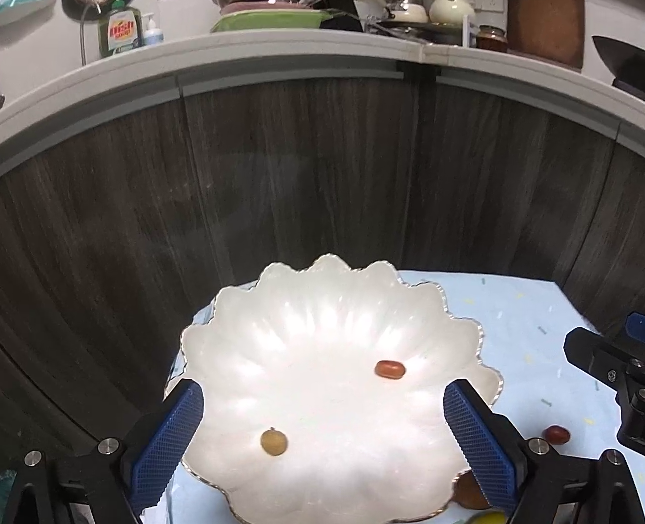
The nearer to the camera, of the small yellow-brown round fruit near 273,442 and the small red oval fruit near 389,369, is the small yellow-brown round fruit.
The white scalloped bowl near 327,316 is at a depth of 34.8 centimetres.
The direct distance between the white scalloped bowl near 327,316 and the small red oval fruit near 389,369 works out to 9.3 centimetres.
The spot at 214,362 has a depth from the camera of 27.5 centimetres.
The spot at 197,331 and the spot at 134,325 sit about 23.6 centimetres from each other.
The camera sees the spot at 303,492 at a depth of 20.0 centimetres.
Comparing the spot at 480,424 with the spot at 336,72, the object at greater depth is the spot at 336,72.
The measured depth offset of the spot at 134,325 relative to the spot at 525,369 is 12.6 centimetres.
